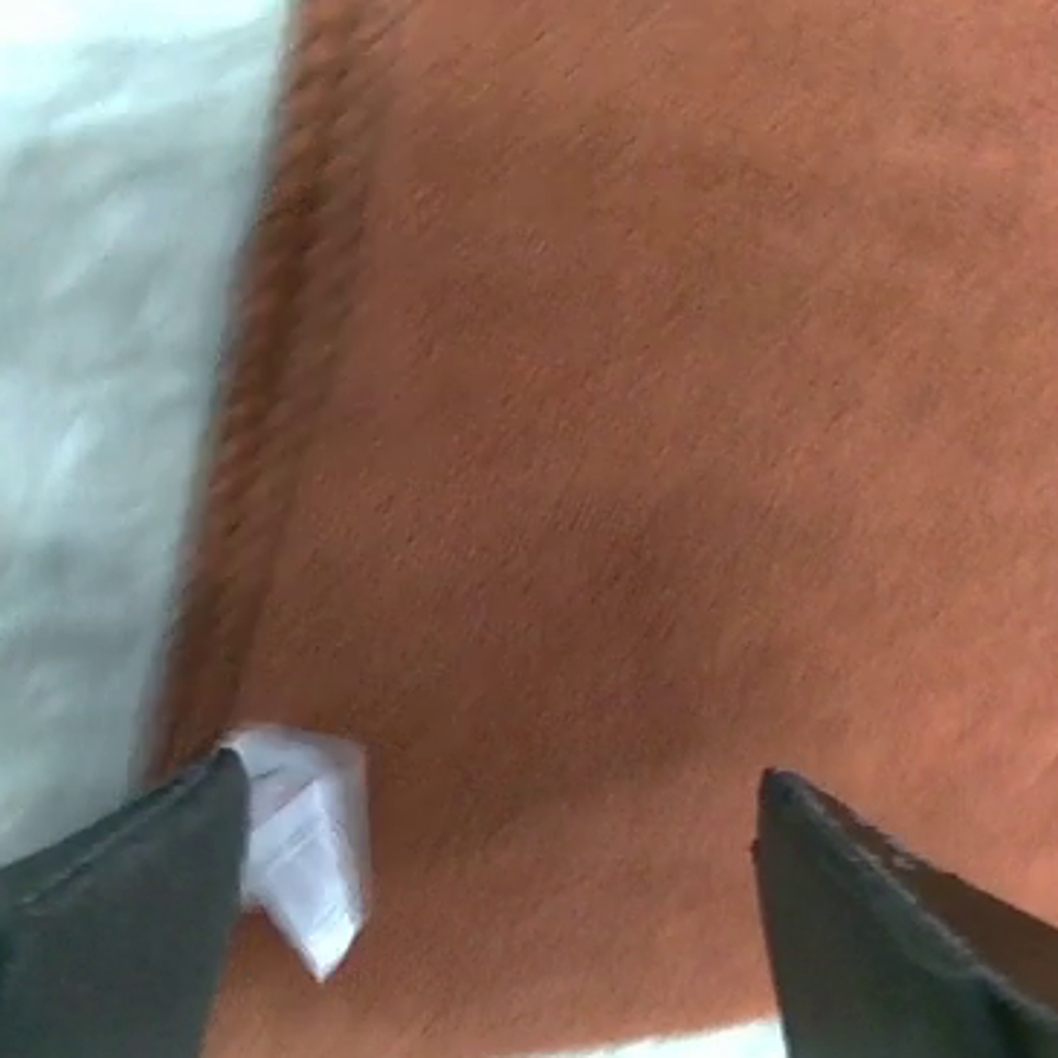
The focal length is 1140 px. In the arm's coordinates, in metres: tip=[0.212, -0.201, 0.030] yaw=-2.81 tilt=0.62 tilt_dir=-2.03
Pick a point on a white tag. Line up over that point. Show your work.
White tag: at (300, 836)
Going straight down, the gripper lands at: (438, 719)
Offset right in the image ≈ -0.022 m
Offset up in the image ≈ -0.016 m
Image right, in the arm's axes = (cos(yaw), sin(yaw)) = (cos(-2.81), sin(-2.81)) = (-0.946, -0.326)
Image up, in the arm's axes = (-sin(yaw), cos(yaw)) = (0.326, -0.946)
Move = offset right * image right + offset up * image up = -0.022 * (-0.946, -0.326) + (-0.016) * (0.326, -0.946) = (0.016, 0.022) m
Goal = tip + move = (0.212, -0.201) + (0.016, 0.022) = (0.228, -0.179) m
Length of the move = sqrt(0.016^2 + 0.022^2) = 0.027 m
Lined up already (within 0.02 m)? 0.027 >= 0.02, so no
